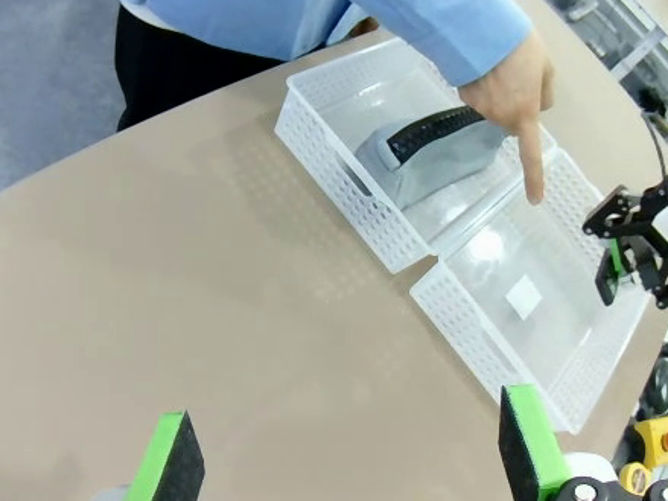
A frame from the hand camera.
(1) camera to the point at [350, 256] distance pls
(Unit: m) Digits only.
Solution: 0.534
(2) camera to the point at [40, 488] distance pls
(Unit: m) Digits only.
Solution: 0.334
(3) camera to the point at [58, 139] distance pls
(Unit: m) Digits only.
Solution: 1.417
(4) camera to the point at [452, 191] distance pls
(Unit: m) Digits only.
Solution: 0.632
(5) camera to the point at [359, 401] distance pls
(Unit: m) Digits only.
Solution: 0.472
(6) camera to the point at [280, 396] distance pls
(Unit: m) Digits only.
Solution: 0.445
